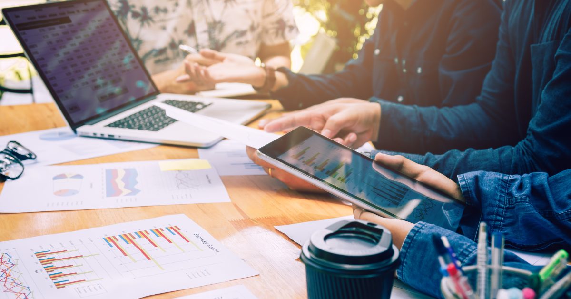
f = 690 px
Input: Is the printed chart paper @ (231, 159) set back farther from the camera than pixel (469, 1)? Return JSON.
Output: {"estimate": false}
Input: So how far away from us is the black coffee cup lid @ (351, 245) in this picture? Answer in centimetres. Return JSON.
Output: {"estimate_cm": 61.3}
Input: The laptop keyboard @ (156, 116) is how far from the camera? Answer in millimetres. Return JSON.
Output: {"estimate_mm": 1191}
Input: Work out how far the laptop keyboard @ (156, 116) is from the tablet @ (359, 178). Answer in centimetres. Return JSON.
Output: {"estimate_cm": 48.3}
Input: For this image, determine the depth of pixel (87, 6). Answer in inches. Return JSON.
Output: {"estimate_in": 48.1}
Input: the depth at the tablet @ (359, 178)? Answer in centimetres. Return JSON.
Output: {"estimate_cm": 83.7}
